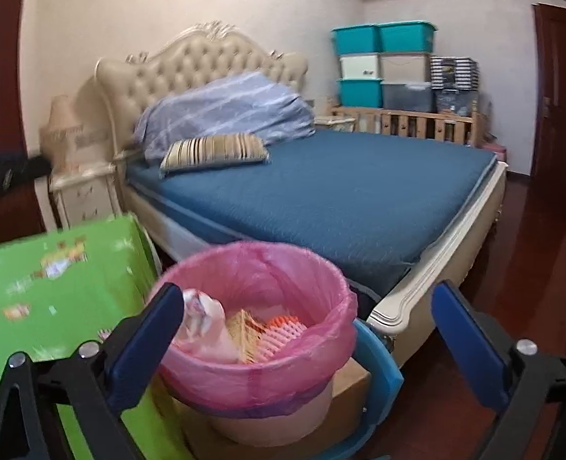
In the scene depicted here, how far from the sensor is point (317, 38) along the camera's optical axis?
2.950 m

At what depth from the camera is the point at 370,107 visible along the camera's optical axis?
3083mm

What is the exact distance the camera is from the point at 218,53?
2.157m

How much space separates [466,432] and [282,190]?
109.4 cm

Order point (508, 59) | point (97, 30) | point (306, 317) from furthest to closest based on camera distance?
point (508, 59), point (97, 30), point (306, 317)

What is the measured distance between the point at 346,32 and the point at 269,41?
101.1 centimetres

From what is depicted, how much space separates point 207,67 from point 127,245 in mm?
2126

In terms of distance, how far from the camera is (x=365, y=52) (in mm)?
2827

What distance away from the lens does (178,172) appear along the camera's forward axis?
1440mm

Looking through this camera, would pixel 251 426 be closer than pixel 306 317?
Yes

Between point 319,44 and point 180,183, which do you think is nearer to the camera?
point 180,183

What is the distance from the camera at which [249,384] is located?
0.811 ft

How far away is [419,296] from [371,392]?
0.288 meters

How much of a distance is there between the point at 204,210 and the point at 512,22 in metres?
3.759

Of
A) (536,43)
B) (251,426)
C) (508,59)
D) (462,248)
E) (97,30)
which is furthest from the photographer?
(508,59)

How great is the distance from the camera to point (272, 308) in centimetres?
46.8

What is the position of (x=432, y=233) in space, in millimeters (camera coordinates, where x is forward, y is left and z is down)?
(802, -431, 16)

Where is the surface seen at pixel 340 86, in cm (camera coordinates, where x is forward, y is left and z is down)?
(327.1, -66.5, -170.8)

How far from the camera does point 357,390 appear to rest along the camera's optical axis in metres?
0.449

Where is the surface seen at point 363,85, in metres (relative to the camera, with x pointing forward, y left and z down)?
(3.016, -0.887, -1.610)

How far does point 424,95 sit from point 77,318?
3141mm

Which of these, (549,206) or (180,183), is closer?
(180,183)

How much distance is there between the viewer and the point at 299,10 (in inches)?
105.10
